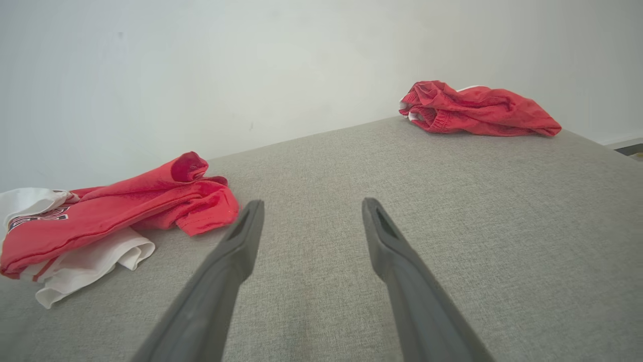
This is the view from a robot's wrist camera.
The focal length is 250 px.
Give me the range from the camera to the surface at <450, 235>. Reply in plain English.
By my estimate, the surface at <450, 235> is 19.7 cm from the camera.
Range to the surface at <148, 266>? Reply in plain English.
The camera depth at the surface at <148, 266> is 22.8 cm.
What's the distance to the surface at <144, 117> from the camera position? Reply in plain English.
The z-distance from the camera to the surface at <144, 117> is 56.0 cm.
